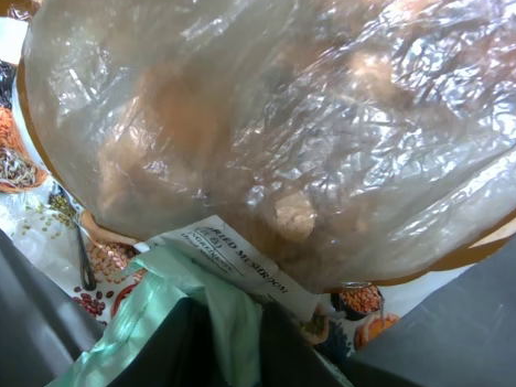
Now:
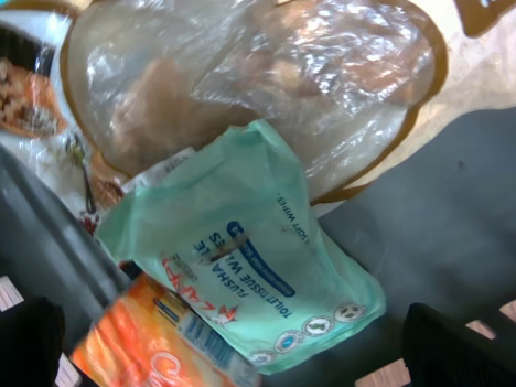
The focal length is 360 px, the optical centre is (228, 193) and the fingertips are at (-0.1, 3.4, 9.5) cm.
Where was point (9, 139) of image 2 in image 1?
out of view
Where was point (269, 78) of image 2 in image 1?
[347, 85]
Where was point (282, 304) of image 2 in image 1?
out of view
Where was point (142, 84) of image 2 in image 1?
[133, 110]
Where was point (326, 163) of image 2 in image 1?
[445, 211]
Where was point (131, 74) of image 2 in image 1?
[115, 97]
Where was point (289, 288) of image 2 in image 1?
out of view
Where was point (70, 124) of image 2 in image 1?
[46, 172]
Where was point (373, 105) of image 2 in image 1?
out of view
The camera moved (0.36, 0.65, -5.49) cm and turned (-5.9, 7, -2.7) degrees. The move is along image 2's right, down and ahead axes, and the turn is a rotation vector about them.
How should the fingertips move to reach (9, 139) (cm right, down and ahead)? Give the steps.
Match in image 1: out of view, so can't triangulate
Estimated depth ≈ 14.4 cm
Right of the camera = (x − centre x) × depth ÷ focal length = (9 − 228) × 14.4 ÷ 360 = -8.8 cm
Down from the camera = (y − centre y) × depth ÷ focal length = (139 − 193) × 14.4 ÷ 360 = -2.2 cm
Offset = (right, down, depth) − fingertips = (-8.8, -2.2, 14.4) − (-0.1, 3.4, 9.5) = (-8.7, -5.6, 4.9) cm
Between the fingers? no
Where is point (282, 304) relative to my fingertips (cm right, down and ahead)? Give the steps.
Match in image 1: out of view, so can't triangulate
Estimated depth ≈ 13.1 cm
Right of the camera = (x − centre x) × depth ÷ focal length = (282 − 228) × 13.1 ÷ 360 = 2.0 cm
Down from the camera = (y − centre y) × depth ÷ focal length = (304 − 193) × 13.1 ÷ 360 = 4.0 cm
Offset = (right, down, depth) − fingertips = (2.0, 4.0, 13.1) − (-0.1, 3.4, 9.5) = (2.1, 0.6, 3.6) cm
Between the fingers? no
